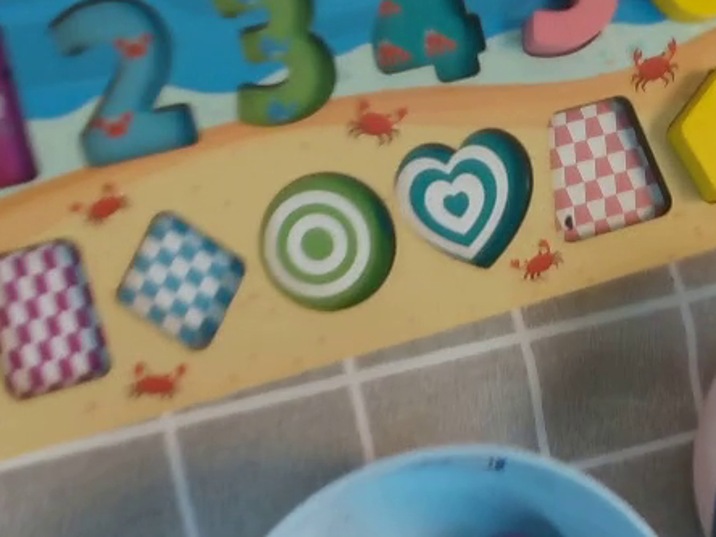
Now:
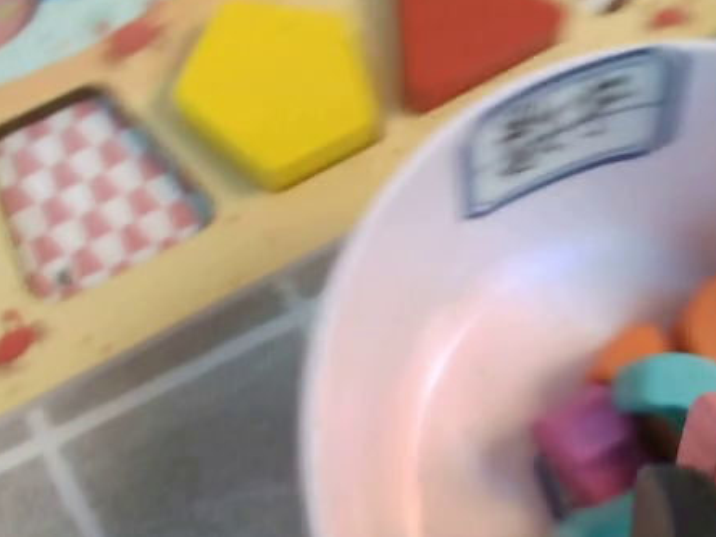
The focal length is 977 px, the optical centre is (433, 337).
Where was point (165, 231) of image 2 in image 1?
[631, 206]
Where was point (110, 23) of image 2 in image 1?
[643, 54]
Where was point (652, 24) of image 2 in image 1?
out of view
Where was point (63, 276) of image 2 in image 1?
[568, 221]
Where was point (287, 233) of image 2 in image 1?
[706, 236]
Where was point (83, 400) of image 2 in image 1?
[561, 306]
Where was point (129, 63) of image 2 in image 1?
[647, 87]
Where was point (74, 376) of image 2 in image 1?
[565, 293]
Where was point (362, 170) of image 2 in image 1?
out of view
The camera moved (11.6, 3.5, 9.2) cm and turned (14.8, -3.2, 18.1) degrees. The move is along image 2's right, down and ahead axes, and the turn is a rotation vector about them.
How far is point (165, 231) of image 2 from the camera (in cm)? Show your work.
Same point in image 1: (631, 206)
Lens distortion: small
Without the rotation = (631, 206) rotated by (-14.8, 3.2, -18.1) degrees = (675, 391)
Parallax in x = 675 - 165 = 510 px
Pixels from centre = 675 - 433 = 242 px
Depth = (focal length × move right - pixels from centre × move ahead) / parallax = (977 × 11.6 - 242 × 9.2) / 510 = (11333.2 - 2226.4) / 510 = 9106.8 / 510 = 17.9 cm
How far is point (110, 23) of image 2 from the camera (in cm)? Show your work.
Same point in image 1: (643, 54)
Lens distortion: small
Without the rotation = (643, 54) rotated by (-14.8, 3.2, -18.1) degrees = (632, 251)
Parallax in x = 632 - 110 = 522 px
Pixels from centre = 632 - 433 = 199 px
Depth = (focal length × move right - pixels from centre × move ahead) / parallax = (977 × 11.6 - 199 × 9.2) / 522 = (11333.2 - 1830.8) / 522 = 9502.4 / 522 = 18.2 cm
